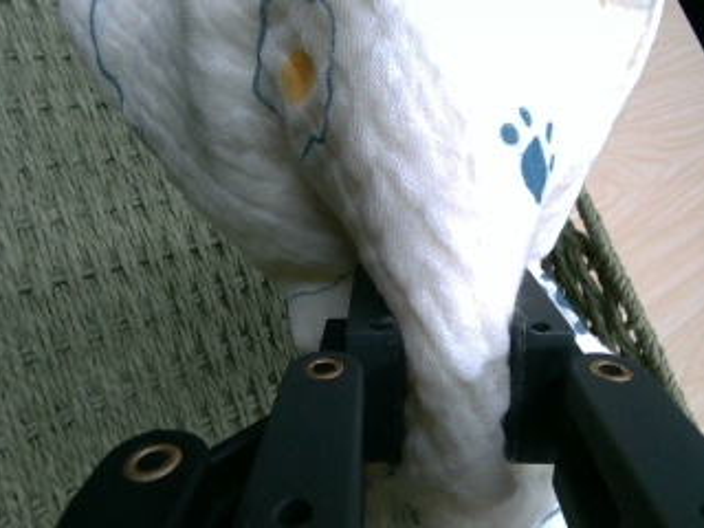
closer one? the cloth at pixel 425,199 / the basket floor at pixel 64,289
cloth
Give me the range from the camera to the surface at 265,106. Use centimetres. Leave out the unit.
8.7
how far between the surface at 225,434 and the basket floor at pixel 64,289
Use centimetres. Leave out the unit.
8.7
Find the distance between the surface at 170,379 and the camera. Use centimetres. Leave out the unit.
20.4
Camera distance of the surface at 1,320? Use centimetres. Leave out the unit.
18.7
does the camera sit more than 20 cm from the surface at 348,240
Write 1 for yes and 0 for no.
0
